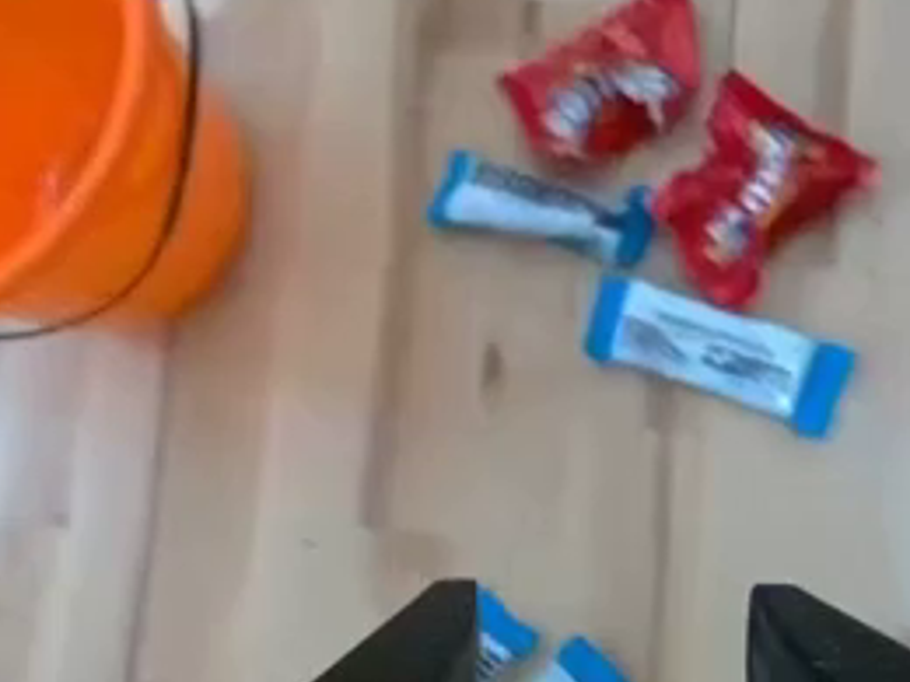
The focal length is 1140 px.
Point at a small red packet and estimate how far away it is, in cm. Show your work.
Location: (771, 176)
Opposite edges: (697, 284), (803, 119)
Size in pixels = sqrt((803 - 697)^2 + (284 - 119)^2) = 196 px
Physical size ≈ 7.0 cm
Distance = focal length * physical size / size in pixels = 1140 * 7.0 / 196 = 40.7 cm
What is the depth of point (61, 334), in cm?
49.5
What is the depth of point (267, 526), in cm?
45.7
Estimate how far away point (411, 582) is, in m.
0.439
